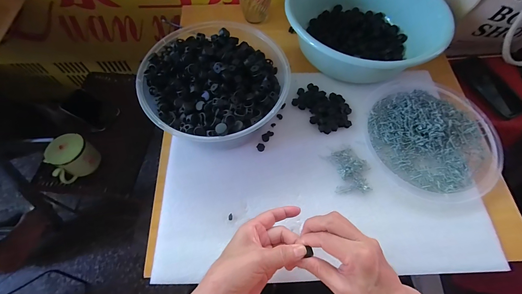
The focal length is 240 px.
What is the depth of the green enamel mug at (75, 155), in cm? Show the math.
Edges: (54, 138), (90, 174)
Physical size ≈ 12.6 cm
Size in the image = √((90 − 54)² + (174 − 138)²) = 51 px
Depth = focal length × physical size / size in the image = 240 × 12.6 / 51 = 59.3 cm
